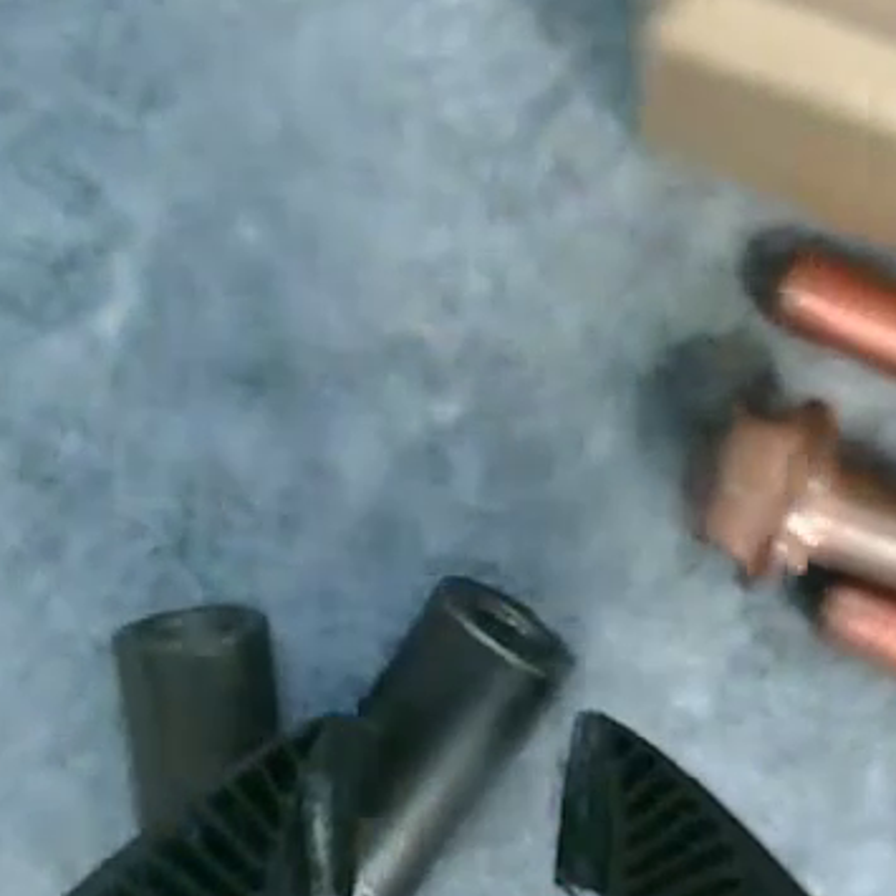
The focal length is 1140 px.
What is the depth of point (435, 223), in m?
0.12
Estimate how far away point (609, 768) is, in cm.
11.4
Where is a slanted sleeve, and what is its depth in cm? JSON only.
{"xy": [473, 662], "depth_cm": 12.2}
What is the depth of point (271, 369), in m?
0.13
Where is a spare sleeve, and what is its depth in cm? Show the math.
Location: (193, 700)
Endpoints: (124, 724), (279, 703)
Size in pixels = sqrt((279 - 124)**2 + (724 - 703)**2) = 156 px
Physical size ~ 1.7 cm
Depth = focal length * physical size / size in pixels = 1140 * 1.7 / 156 = 12.4 cm
